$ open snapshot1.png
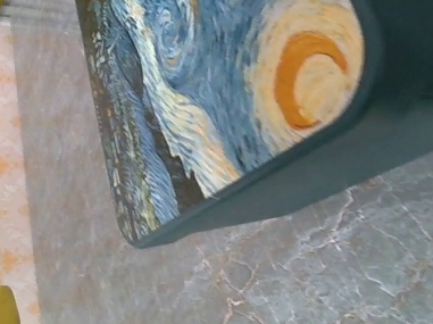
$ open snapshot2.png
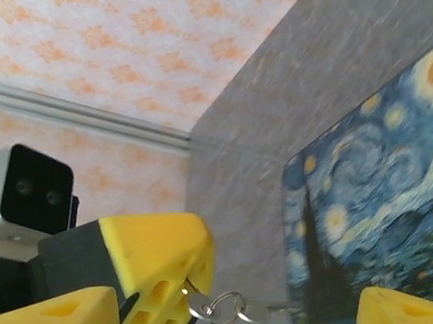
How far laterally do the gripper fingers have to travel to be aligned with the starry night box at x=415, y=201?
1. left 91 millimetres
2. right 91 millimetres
2
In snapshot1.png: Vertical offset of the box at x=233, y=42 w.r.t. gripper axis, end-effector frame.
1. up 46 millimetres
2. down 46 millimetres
1
